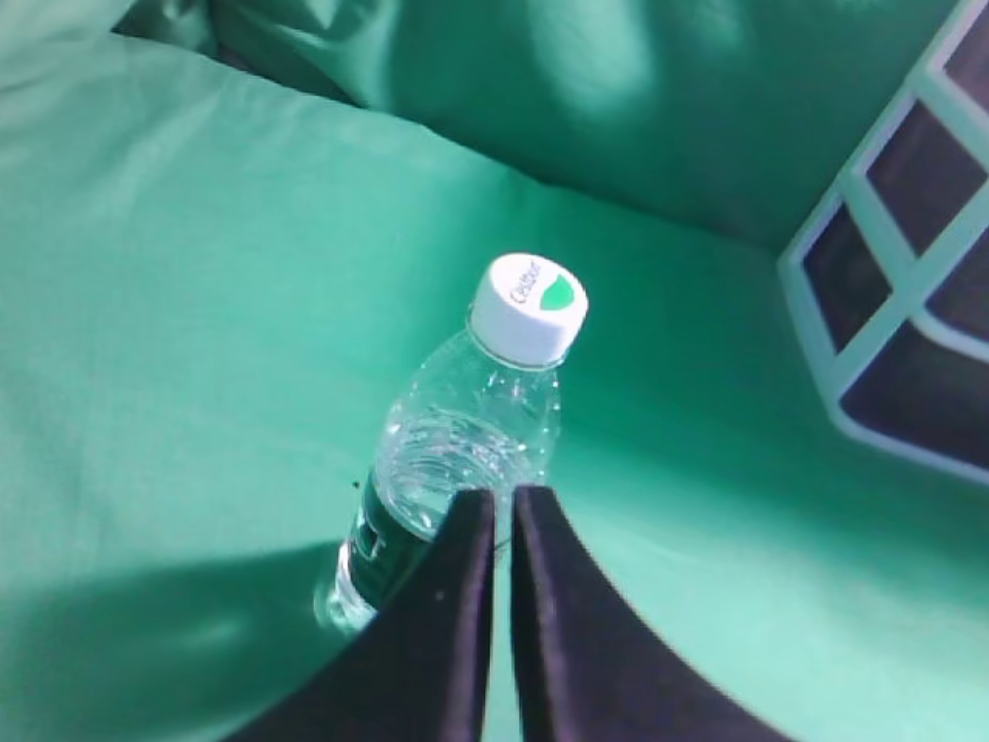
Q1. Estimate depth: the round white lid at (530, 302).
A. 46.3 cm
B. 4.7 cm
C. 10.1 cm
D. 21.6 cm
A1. D

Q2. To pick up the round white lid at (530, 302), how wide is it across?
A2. 3.2 cm

